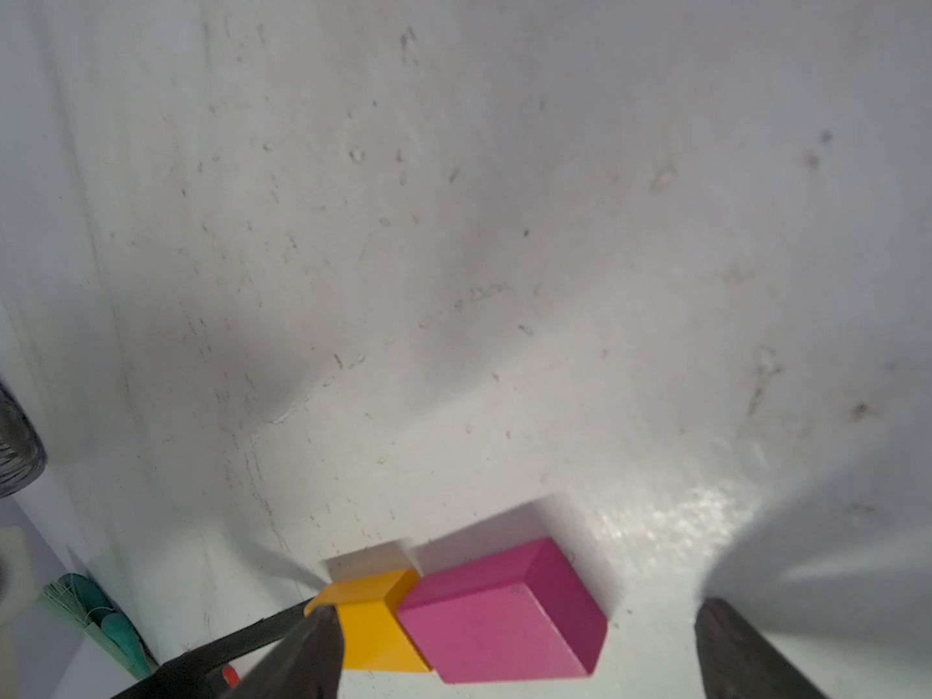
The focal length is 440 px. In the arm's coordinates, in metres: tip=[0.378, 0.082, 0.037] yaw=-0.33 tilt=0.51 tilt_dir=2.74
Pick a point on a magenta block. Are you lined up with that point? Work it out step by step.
Magenta block: at (503, 617)
Where the gripper would land: (539, 590)
Gap right in the image ≈ -0.009 m
Gap up in the image ≈ -0.011 m
Image right, in the arm's axes = (cos(yaw), sin(yaw)) = (cos(-0.33), sin(-0.33)) = (0.946, -0.324)
Image up, in the arm's axes = (-sin(yaw), cos(yaw)) = (0.324, 0.946)
Move = gap right × image right + gap up × image up = -0.009 × (0.946, -0.324) + (-0.011) × (0.324, 0.946) = (-0.012, -0.007) m
Target = tip + move = (0.378, 0.082) + (-0.012, -0.007) = (0.366, 0.075) m
Length of the move = √((-0.012)² + (-0.007)²) = 0.014 m
Lined up (within 0.02 m)? 0.014 < 0.02, so yes
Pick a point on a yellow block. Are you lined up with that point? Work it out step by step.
Yellow block: at (365, 601)
Where the gripper would land: (539, 590)
Gap right in the image ≈ -0.062 m
Gap up in the image ≈ -0.037 m
Image right, in the arm's axes = (cos(yaw), sin(yaw)) = (cos(-0.33), sin(-0.33)) = (0.946, -0.324)
Image up, in the arm's axes = (-sin(yaw), cos(yaw)) = (0.324, 0.946)
Move = gap right × image right + gap up × image up = -0.062 × (0.946, -0.324) + (-0.037) × (0.324, 0.946) = (-0.071, -0.015) m
Target = tip + move = (0.378, 0.082) + (-0.071, -0.015) = (0.307, 0.067) m
Length of the move = √((-0.071)² + (-0.015)²) = 0.073 m
Lined up (within 0.02 m)? 0.073 ≥ 0.02, so no
